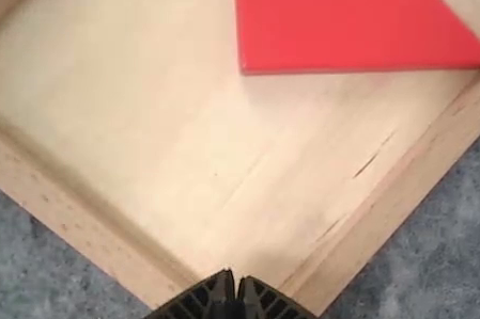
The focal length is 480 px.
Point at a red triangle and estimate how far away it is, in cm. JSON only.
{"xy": [315, 13], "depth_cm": 12.4}
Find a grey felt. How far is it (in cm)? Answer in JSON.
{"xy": [477, 309], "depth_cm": 14.9}
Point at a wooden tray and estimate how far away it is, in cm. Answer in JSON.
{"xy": [82, 80], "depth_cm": 12.6}
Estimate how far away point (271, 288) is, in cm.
11.6
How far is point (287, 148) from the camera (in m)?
0.135
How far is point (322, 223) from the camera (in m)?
0.139
